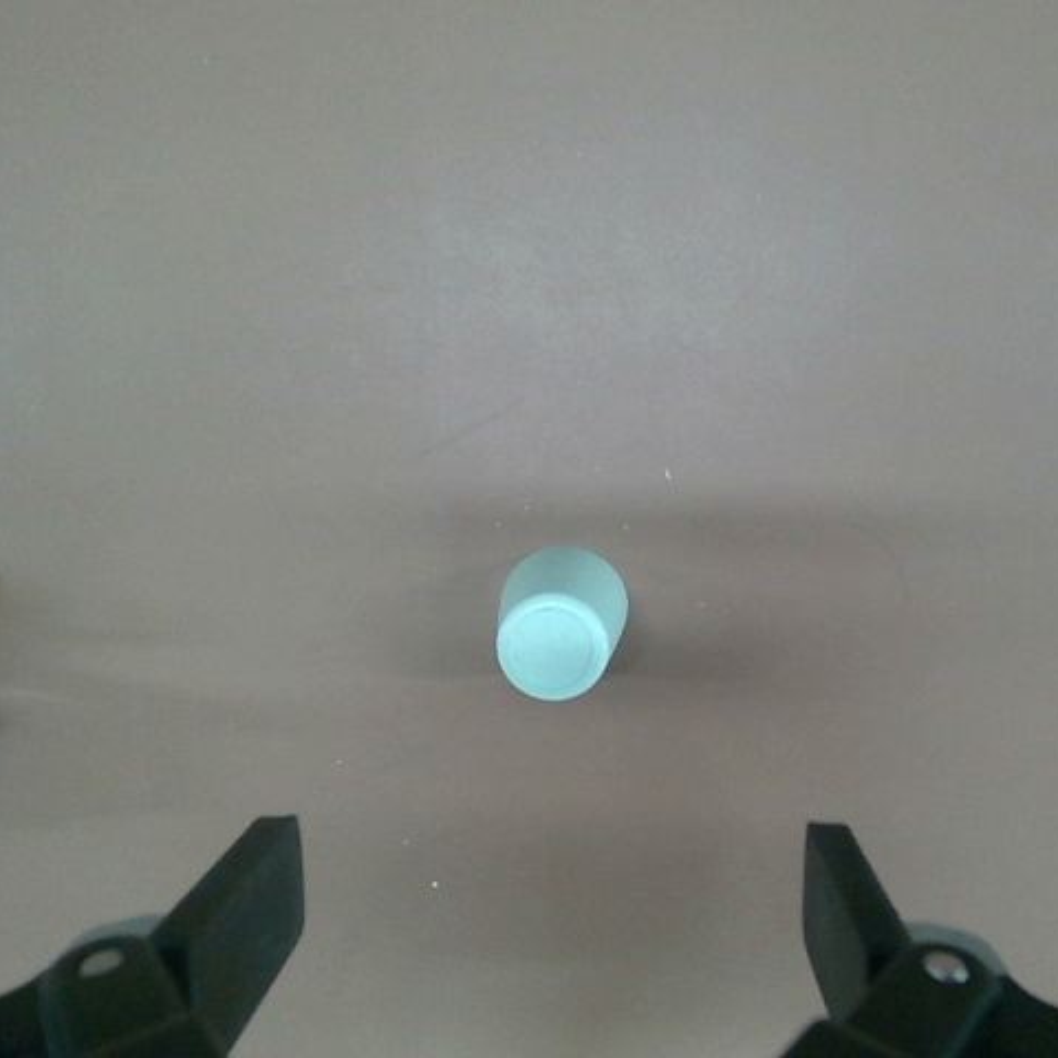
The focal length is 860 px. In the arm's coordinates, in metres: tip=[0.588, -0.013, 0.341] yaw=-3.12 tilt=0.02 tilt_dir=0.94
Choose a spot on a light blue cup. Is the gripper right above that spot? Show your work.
Light blue cup: at (560, 600)
Going straight down, the gripper lands at: (602, 554)
Offset right in the picture ≈ -0.019 m
Offset up in the picture ≈ -0.010 m
Picture right, in the arm's axes = (cos(yaw), sin(yaw)) = (cos(-3.12), sin(-3.12)) = (-1.000, -0.022)
Picture up, in the arm's axes = (-sin(yaw), cos(yaw)) = (0.022, -1.000)
Move = offset right * picture right + offset up * picture up = -0.019 * (-1.000, -0.022) + (-0.010) * (0.022, -1.000) = (0.019, 0.010) m
Goal = tip + move = (0.588, -0.013) + (0.019, 0.010) = (0.607, -0.003) m
Distance to move = sqrt(0.019^2 + 0.010^2) = 0.021 m
Lined up (within 0.02 m)? 0.021 >= 0.02, so no
